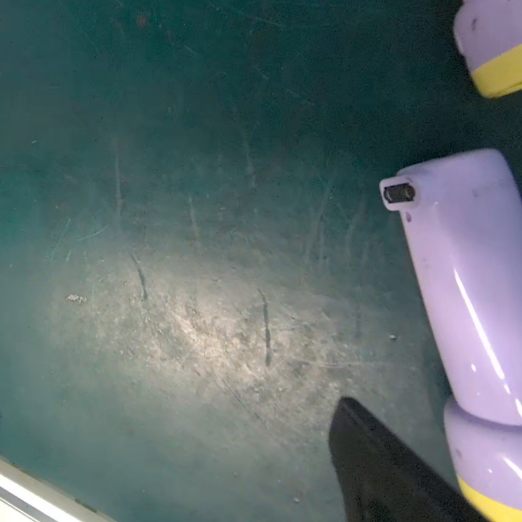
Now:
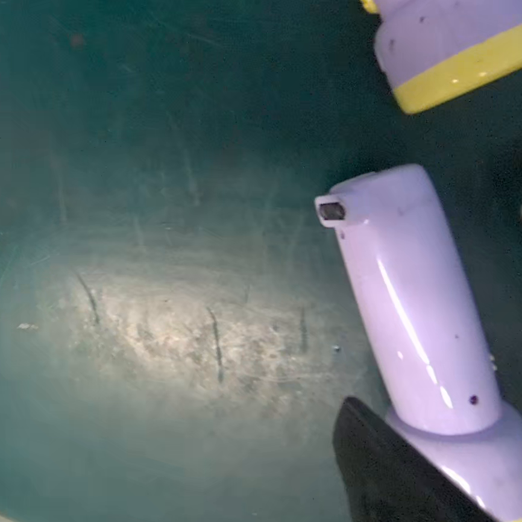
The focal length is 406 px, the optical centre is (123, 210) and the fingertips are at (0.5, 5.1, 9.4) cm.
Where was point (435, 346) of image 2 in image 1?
[505, 335]
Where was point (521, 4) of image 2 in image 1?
out of view
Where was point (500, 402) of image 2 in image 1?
out of view
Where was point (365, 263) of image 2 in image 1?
[431, 247]
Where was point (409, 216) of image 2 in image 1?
[483, 199]
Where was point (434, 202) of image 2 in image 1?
[511, 187]
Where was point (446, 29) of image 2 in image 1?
out of view
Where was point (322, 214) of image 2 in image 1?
[386, 197]
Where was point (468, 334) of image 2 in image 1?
out of view
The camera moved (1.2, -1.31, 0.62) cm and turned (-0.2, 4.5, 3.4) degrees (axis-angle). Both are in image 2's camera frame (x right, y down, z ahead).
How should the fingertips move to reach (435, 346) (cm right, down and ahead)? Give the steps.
Same point in image 1: (505, 335)
Lens distortion: small
Without the rotation = (505, 335) rotated by (0.2, -4.5, -3.4) degrees = (455, 305)
Parallax in y = 305 - 346 = -41 px
Pixels from centre = 305 - 210 = 95 px
Depth = (focal length * move down - pixels from centre * move ahead) / parallax = (406 * (-1.31) - 95 * 0.62) / (-41) = (-531.86 - 58.9) / (-41) = -590.76 / (-41) = 14.4 cm
Right of the camera ~ 11.1 cm
Down from the camera ~ 4.6 cm
Offset = (right, down, depth) - fingertips = (11.1, 4.6, 14.4) - (0.5, 5.1, 9.4) = (10.6, -0.5, 5.0) cm
Between the fingers? no
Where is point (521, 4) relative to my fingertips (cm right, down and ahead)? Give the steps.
Same point in image 1: out of view, so can't triangulate
Estimated depth ~ 12.2 cm
Right of the camera ~ 12.0 cm
Down from the camera ~ -5.8 cm
Offset = (right, down, depth) - fingertips = (12.0, -5.8, 12.2) - (0.5, 5.1, 9.4) = (11.5, -10.9, 2.8) cm
Between the fingers? no
